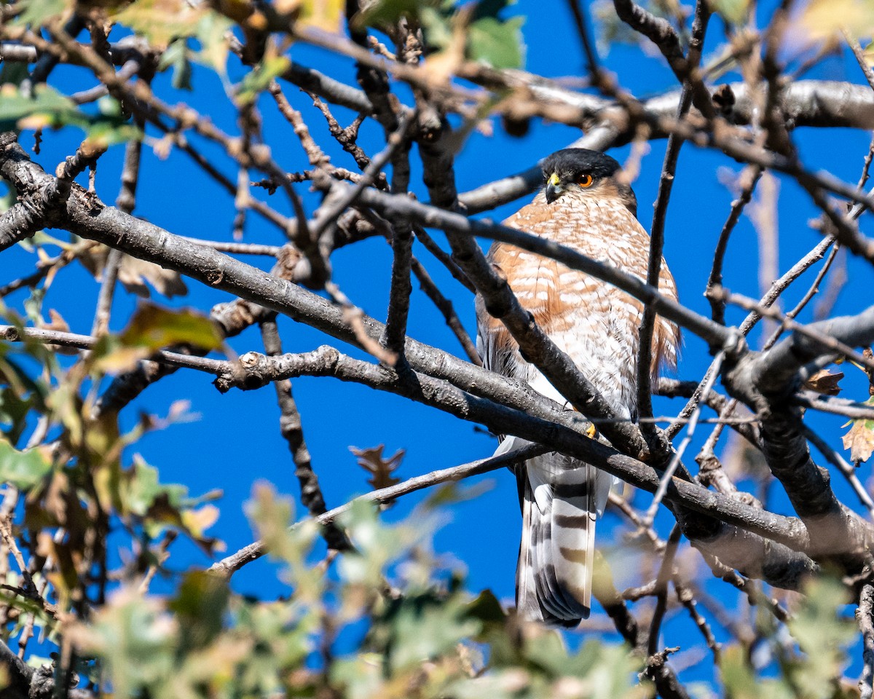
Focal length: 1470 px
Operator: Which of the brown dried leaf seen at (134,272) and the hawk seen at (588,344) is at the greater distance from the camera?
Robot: hawk
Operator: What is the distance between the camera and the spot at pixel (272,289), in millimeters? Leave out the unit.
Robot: 616
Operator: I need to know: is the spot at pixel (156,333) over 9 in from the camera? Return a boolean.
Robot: True
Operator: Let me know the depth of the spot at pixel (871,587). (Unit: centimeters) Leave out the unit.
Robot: 69.9
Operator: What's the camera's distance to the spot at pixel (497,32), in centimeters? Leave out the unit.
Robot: 46.1
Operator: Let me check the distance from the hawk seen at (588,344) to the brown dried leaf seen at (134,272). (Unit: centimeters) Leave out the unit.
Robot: 28.8
